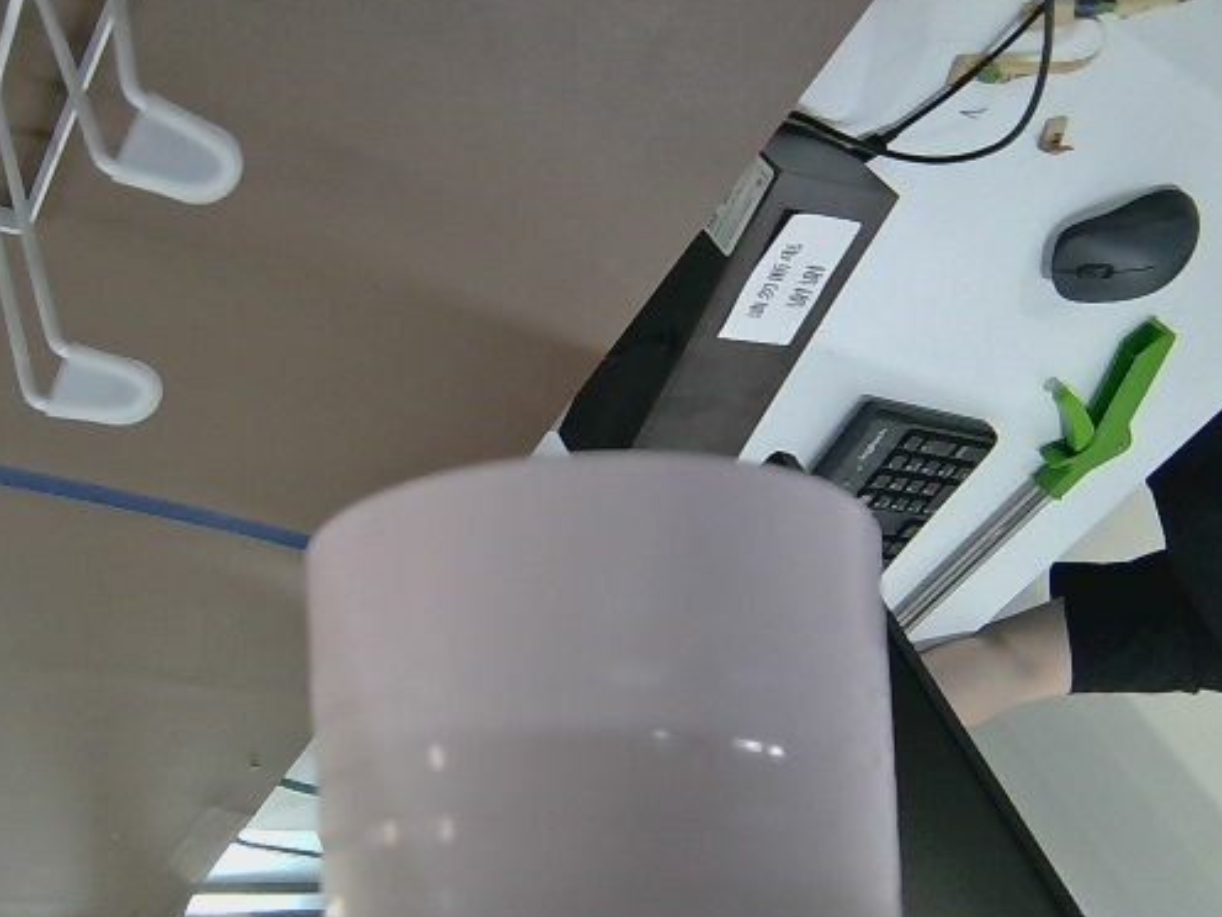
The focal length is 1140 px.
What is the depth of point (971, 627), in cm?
109.0
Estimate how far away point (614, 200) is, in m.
0.481
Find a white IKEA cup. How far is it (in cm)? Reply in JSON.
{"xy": [604, 693], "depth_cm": 12.0}
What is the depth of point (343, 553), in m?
0.143
